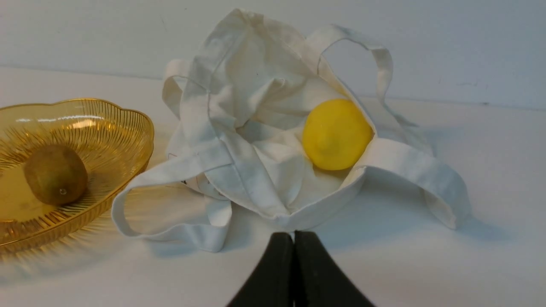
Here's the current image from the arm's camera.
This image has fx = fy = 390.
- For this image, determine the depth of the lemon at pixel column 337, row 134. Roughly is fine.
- 0.34m.
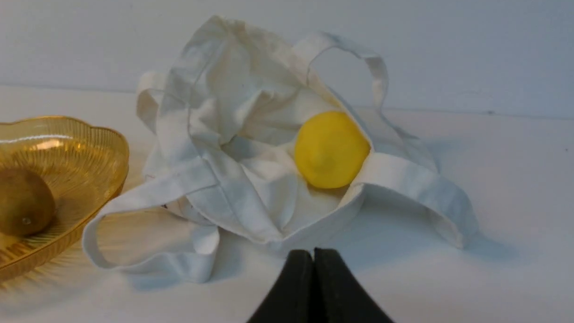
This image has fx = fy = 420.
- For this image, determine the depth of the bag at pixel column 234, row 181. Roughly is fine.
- 0.34m.
